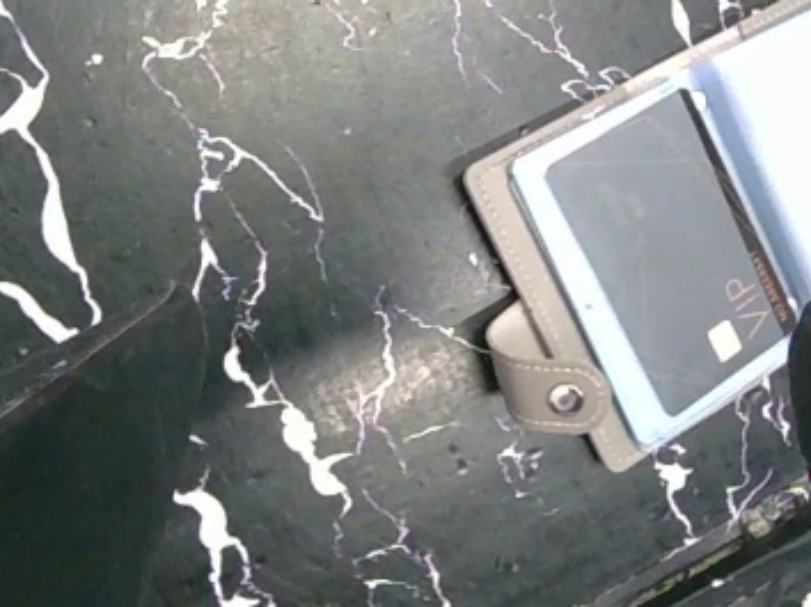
What's the depth to the card holder? Report lengths in centimetres.

About 28.9 cm

how big is the black credit card lengthwise
Report lengths in centimetres.

About 8.4 cm

